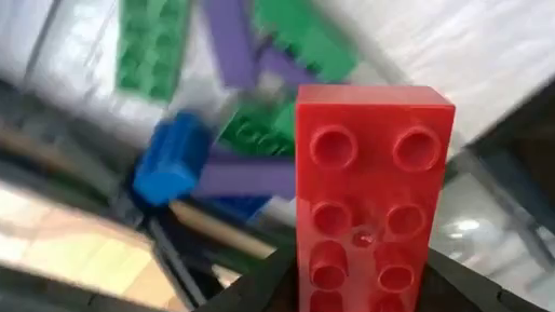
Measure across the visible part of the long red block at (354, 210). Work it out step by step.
True size ≈ 3.0 cm
Edge pixels: (296, 210), (434, 212)
Apparent size = √((434 - 296)² + (212 - 210)²) = 138 px
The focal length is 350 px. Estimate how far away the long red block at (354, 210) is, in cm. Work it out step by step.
Distance = focal length × true size / apparent size = 350 × 3.0 / 138 = 7.6 cm
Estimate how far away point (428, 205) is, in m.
0.08
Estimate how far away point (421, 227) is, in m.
0.08
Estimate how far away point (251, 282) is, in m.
0.08
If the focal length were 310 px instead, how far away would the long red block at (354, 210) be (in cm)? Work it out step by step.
Distance = focal length × true size / apparent size = 310 × 3.0 / 138 = 6.7 cm
